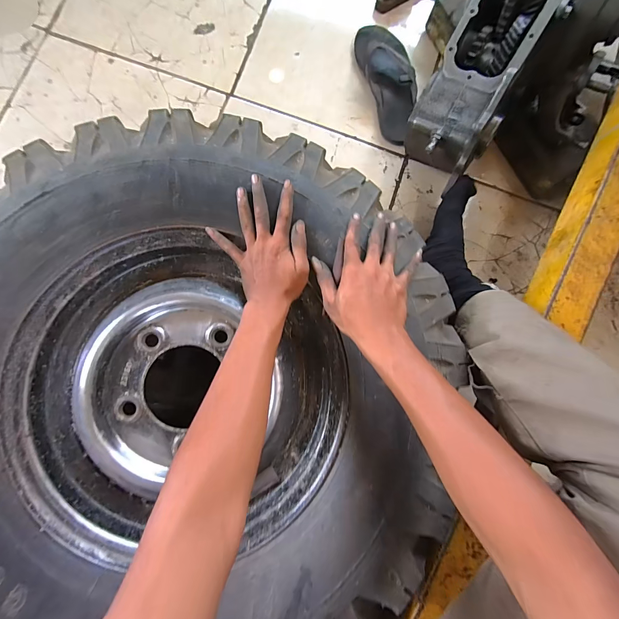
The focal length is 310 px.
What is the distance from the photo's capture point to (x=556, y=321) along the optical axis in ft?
1.568

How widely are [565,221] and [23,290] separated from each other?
0.831 metres

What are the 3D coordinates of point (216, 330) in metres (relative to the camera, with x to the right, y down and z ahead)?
(-0.135, 0.030, 0.456)

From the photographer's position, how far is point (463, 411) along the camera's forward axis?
304 millimetres

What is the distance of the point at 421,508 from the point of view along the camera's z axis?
1.291ft

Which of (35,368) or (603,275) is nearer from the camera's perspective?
(35,368)

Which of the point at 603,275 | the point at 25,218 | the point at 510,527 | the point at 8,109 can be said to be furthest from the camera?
the point at 8,109

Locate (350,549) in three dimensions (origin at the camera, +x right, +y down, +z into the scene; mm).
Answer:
(50, 288, 375)

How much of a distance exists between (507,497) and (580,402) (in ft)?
0.500

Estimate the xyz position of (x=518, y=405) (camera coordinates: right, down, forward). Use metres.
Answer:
(0.243, 0.112, 0.363)

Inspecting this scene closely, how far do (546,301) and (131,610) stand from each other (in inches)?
23.60

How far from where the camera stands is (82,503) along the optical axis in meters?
0.409

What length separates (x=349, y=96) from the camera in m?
0.662

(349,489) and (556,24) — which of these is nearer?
(349,489)

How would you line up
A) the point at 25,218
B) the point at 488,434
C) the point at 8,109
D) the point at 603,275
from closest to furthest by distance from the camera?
the point at 488,434 < the point at 25,218 < the point at 603,275 < the point at 8,109

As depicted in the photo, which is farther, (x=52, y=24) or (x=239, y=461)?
(x=52, y=24)

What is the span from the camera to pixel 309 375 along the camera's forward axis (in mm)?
477

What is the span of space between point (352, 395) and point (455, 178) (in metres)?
0.443

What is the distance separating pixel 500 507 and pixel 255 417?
0.738 ft

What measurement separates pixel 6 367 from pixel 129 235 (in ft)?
0.738

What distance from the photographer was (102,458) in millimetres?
406

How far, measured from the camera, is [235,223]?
1.434 ft

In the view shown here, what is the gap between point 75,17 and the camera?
618mm
